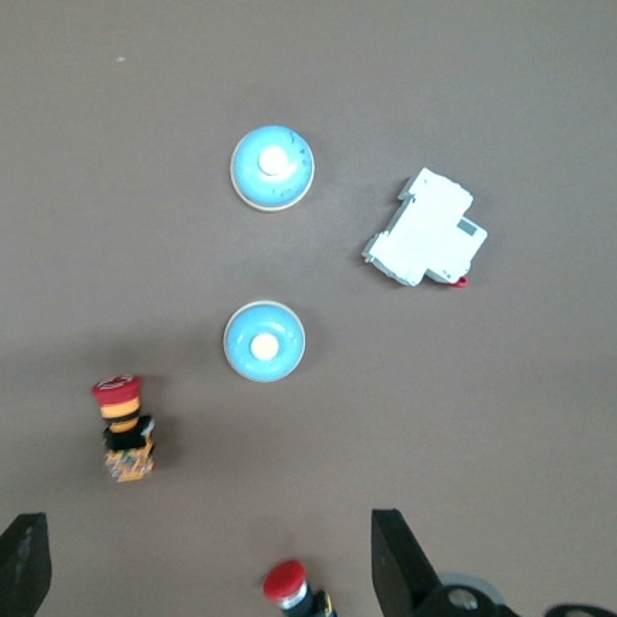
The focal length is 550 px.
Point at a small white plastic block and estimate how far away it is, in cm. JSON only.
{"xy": [430, 240], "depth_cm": 39.8}
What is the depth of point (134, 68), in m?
0.426
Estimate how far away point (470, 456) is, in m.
0.446
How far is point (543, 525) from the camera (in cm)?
44.9
